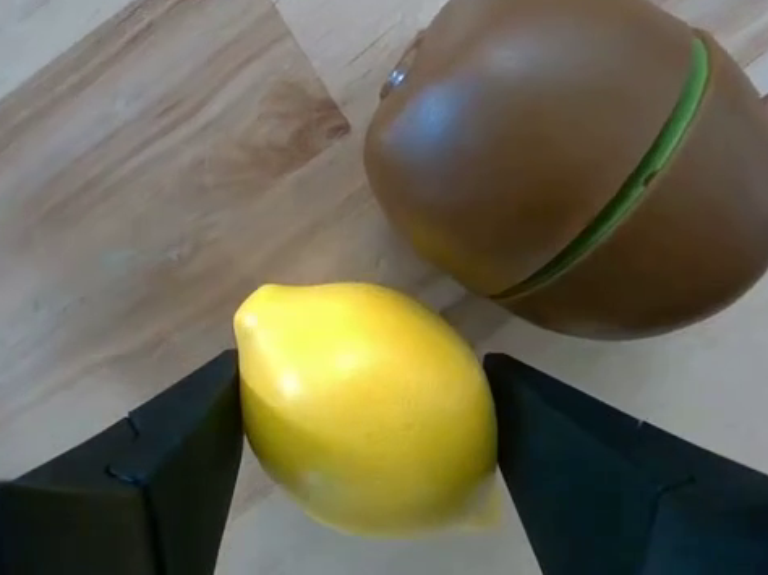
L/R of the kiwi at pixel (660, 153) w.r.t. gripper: Right
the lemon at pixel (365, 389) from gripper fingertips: 2.9 centimeters
